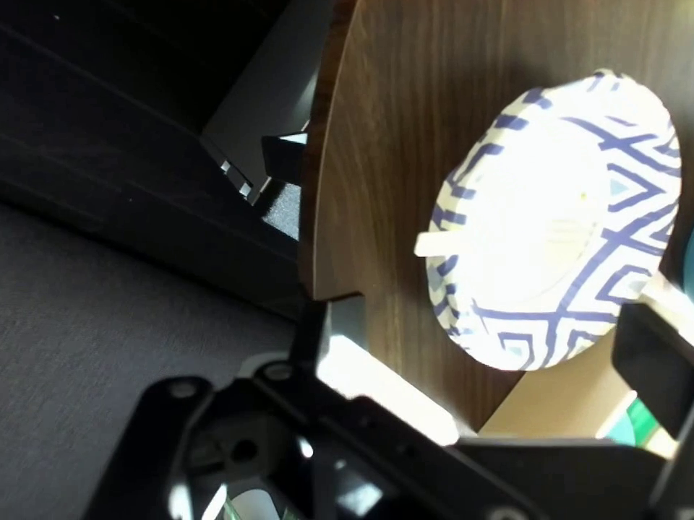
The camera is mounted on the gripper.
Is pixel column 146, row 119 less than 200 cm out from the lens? Yes.
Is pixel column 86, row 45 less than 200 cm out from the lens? Yes.
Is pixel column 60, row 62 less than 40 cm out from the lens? No.
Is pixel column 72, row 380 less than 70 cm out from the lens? No.
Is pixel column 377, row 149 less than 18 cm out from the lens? No.
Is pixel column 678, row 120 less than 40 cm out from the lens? Yes.
